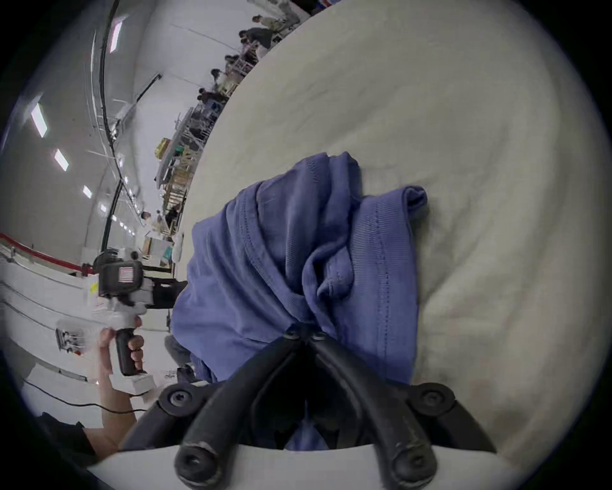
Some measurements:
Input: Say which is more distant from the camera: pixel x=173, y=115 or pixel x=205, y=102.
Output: pixel x=173, y=115
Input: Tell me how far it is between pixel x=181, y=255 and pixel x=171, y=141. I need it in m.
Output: 0.90 m
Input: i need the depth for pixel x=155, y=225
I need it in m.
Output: 3.34 m
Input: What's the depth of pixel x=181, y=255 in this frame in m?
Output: 0.63 m
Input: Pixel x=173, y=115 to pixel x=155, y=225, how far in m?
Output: 6.98 m
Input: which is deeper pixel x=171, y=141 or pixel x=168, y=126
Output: pixel x=168, y=126
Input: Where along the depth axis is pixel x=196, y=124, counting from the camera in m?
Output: 5.00 m
